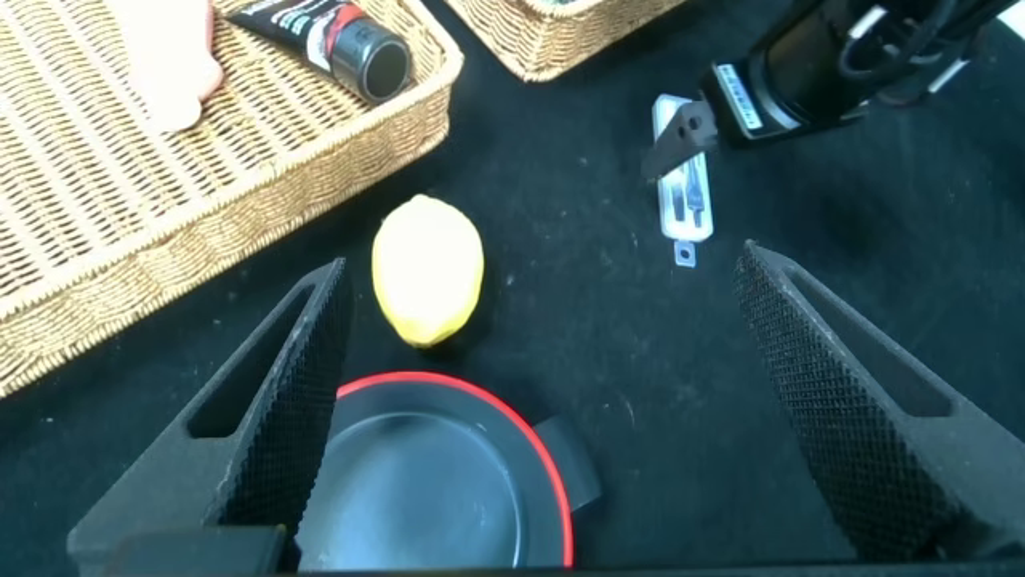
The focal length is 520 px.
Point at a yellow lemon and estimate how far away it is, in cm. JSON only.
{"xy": [428, 270], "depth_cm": 28.1}
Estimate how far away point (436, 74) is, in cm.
31.3
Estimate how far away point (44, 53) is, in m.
0.329
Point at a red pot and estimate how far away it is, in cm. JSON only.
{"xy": [423, 481], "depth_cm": 28.7}
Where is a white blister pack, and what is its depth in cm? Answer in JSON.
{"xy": [684, 201], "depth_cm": 39.1}
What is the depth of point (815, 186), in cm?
43.0
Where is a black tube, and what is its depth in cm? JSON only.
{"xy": [327, 36], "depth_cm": 33.1}
